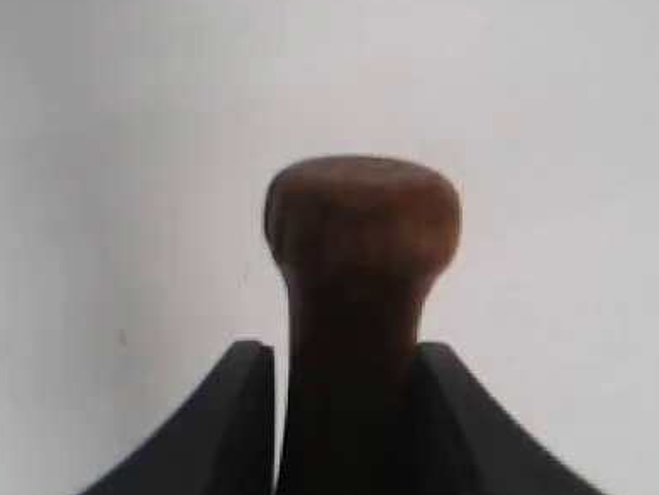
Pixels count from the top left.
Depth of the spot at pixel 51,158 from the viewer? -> about 20.0cm
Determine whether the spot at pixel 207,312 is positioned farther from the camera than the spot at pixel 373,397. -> yes
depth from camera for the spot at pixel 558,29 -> about 23.7cm
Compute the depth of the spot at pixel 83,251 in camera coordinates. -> about 20.2cm
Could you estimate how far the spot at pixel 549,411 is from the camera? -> about 23.2cm
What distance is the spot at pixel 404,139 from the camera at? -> about 22.4cm
